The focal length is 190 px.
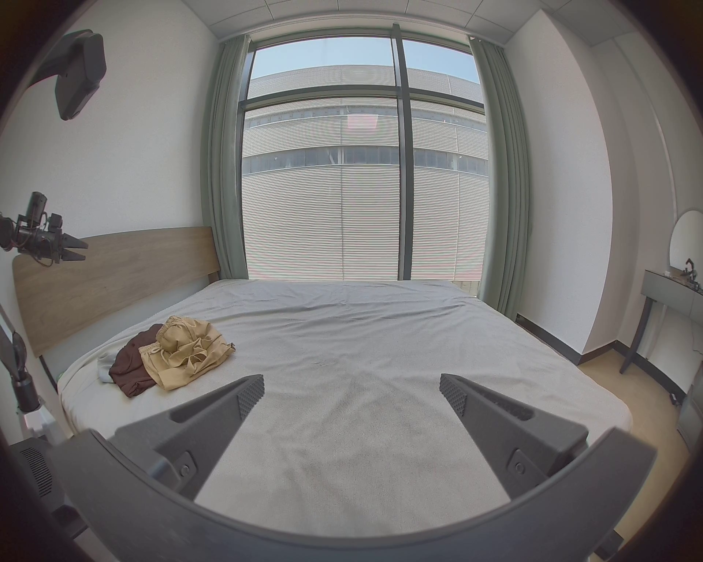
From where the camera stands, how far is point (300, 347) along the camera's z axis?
2.043 ft

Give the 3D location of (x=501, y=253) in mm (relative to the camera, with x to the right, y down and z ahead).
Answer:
(1213, -218, 1288)

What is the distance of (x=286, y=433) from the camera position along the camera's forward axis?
0.316 metres

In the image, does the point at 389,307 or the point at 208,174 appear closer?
the point at 389,307

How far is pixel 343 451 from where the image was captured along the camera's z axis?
28.0cm

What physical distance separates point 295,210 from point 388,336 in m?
1.296

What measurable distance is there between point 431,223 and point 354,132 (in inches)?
38.88

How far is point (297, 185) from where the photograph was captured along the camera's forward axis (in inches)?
57.35

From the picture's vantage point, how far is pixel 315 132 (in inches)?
52.81

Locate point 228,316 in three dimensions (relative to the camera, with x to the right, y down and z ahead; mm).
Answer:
(-586, 171, 804)

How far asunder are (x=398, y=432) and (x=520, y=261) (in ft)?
5.496

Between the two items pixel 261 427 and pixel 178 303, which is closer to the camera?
pixel 261 427

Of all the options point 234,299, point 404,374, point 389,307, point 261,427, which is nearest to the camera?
point 261,427

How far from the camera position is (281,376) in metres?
0.485

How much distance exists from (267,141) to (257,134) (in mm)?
138

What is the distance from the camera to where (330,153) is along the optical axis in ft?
4.552

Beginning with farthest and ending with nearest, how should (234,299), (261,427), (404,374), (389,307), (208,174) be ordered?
(208,174) → (234,299) → (389,307) → (404,374) → (261,427)

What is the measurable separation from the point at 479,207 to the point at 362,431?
5.669 ft

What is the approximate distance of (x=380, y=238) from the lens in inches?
61.49

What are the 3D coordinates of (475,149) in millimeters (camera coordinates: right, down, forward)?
(1053, -1108, 1235)

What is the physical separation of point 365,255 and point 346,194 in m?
0.528

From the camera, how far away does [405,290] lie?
1.205 m

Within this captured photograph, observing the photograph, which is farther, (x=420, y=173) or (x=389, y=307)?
(x=420, y=173)
